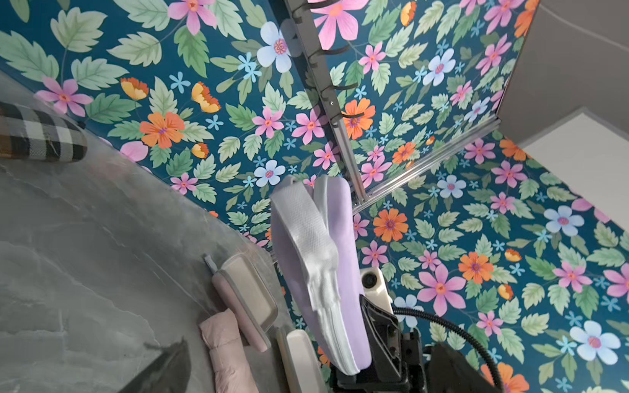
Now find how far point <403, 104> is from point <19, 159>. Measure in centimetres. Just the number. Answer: 72.8
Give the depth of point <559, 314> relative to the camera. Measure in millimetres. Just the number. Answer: 653
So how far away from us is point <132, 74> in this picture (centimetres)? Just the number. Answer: 41.1
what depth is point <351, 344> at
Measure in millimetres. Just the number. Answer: 176
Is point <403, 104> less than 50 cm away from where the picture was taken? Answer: Nope.
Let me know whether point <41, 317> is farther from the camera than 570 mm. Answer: Nope.
